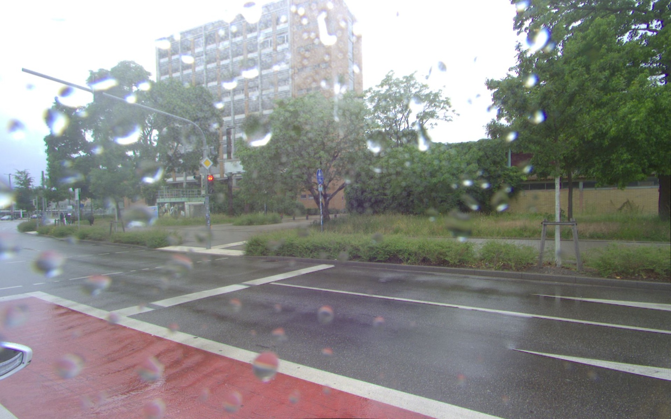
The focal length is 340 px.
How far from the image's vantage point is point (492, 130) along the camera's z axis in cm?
800

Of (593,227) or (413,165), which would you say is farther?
(413,165)

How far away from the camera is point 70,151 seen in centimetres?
4139

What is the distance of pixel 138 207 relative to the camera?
205 ft

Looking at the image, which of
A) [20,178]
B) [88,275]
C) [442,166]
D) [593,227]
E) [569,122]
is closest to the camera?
[569,122]

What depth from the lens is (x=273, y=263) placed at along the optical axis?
11.7m

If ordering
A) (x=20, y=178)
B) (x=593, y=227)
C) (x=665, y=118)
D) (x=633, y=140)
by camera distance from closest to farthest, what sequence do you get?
1. (x=665, y=118)
2. (x=633, y=140)
3. (x=593, y=227)
4. (x=20, y=178)

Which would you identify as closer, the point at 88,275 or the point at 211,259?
the point at 88,275

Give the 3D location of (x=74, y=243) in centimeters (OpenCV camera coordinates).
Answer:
(-1473, 152, 1931)

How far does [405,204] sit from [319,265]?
15983 mm

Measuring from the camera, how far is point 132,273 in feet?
30.1

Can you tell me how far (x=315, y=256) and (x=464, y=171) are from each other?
14.5 meters

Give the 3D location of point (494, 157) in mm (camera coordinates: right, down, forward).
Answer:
(11716, -4171, 25326)

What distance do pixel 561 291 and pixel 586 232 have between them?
22.5 feet

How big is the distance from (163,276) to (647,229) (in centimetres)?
1608

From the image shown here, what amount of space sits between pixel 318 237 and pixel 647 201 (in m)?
23.7

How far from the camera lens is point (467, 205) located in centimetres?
2538

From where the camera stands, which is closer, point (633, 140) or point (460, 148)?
point (633, 140)

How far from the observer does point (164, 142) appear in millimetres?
42434

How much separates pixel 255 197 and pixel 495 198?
17.8 meters

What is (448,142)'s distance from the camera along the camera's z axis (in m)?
27.0

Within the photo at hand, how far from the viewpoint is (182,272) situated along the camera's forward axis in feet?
30.3

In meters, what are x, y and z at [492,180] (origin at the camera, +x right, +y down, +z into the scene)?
(11.55, -2.53, 25.32)
